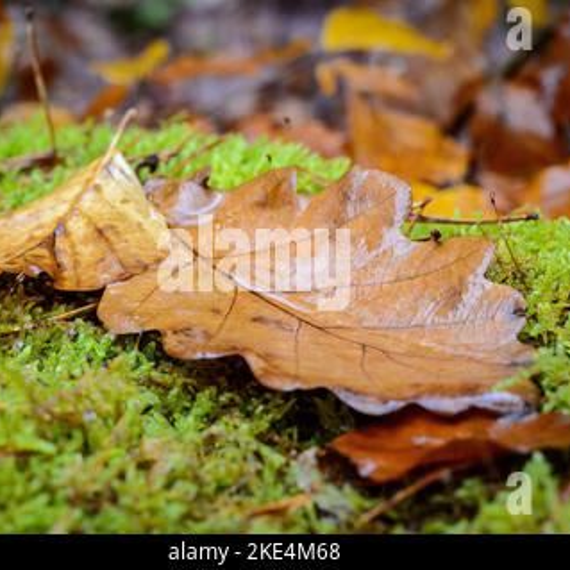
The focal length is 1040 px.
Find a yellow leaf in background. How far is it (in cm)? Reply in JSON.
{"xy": [376, 34], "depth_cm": 47.0}
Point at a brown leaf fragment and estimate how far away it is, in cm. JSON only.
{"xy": [331, 297], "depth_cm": 21.2}
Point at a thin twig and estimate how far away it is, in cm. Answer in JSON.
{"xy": [8, 331], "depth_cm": 21.4}
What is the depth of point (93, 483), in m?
0.18
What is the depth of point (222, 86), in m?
0.60
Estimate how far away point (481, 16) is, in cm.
52.8
